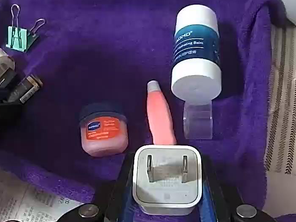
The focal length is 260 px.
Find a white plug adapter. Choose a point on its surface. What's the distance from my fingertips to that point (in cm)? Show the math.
Where the fingertips would meet: at (170, 167), depth ≈ 12.9 cm
White plug adapter: at (167, 178), depth ≈ 10.1 cm
Ahead = object depth - fingertip depth = 10.1 - 12.9 = -2.8 cm
Right of the fingertips ≈ -0.2 cm
Down from the fingertips ≈ -0.3 cm
Total distance = sqrt(ahead^2 + right^2 + down^2) = sqrt((-2.8)^2 + (-0.2)^2 + (-0.3)^2) = 2.8 cm
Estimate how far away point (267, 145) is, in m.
0.177
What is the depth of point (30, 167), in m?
0.151
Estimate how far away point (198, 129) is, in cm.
18.0
